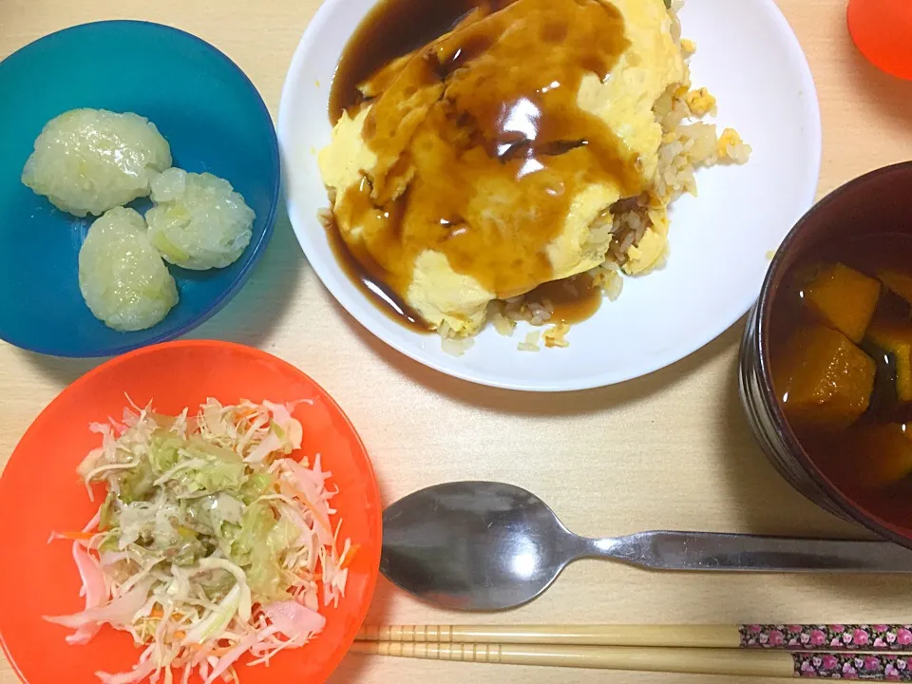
(1) Not the length, the width: how wide is the spoon bowl at (475,544)?
[a] 4.2 centimeters [b] 7.9 centimeters
Solution: a
(2) Teleop here, how wide is the pumpkin chunk at (824,379) so I can set the jaws?
[a] 1.8 centimeters [b] 2.9 centimeters
Solution: b
(3) Give an estimate of the overall length of the spoon bowl at (475,544).
[a] 3.7 centimeters [b] 2.1 centimeters [c] 6.5 centimeters
Solution: c
(4) Tell me the distance between the camera and the pumpkin chunk at (824,379).
[a] 67.8 centimeters [b] 31.1 centimeters
Solution: b
(5) camera to the spoon bowl at (475,544) distance pls
[a] 20.0 centimeters [b] 34.9 centimeters
Solution: b
